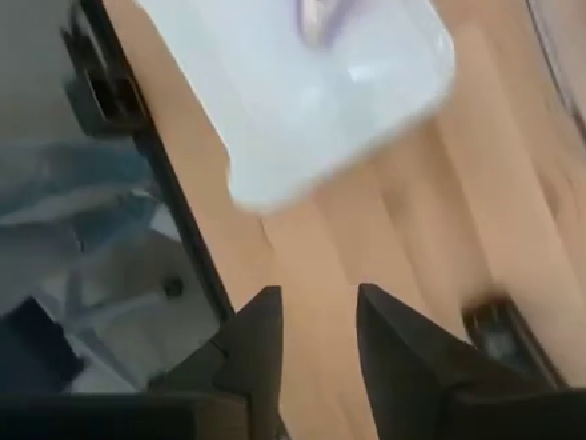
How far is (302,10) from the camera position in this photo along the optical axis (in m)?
0.291

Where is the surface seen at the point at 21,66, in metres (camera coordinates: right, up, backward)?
(-0.964, 0.547, -1.505)

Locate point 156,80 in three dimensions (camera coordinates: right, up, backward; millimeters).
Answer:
(-110, 112, -345)

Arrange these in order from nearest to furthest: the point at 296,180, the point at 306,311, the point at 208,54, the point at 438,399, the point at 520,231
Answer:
the point at 438,399
the point at 296,180
the point at 520,231
the point at 208,54
the point at 306,311

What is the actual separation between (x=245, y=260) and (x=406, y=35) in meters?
0.198

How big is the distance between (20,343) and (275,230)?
37.76 inches

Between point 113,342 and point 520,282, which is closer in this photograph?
point 520,282

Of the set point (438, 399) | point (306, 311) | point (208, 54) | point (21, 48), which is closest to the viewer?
point (438, 399)

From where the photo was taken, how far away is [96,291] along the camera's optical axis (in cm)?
147.0

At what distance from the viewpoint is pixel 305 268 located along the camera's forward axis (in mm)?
331

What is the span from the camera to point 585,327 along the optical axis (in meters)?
0.272

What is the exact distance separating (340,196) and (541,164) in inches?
4.96

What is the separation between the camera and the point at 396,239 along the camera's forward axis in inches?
11.92

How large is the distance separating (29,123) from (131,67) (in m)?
1.474

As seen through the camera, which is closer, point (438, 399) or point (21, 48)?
point (438, 399)

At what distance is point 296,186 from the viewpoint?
239 millimetres

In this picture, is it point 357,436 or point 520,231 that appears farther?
point 357,436

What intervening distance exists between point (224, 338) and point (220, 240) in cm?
28.3

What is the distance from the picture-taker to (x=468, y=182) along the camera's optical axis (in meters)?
0.280

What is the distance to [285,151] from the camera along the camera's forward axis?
1.024 feet

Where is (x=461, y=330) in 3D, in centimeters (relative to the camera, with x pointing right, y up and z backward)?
(11.6, -7.6, -29.9)

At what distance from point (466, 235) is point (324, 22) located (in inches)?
6.65

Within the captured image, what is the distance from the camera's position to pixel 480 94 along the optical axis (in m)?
0.268
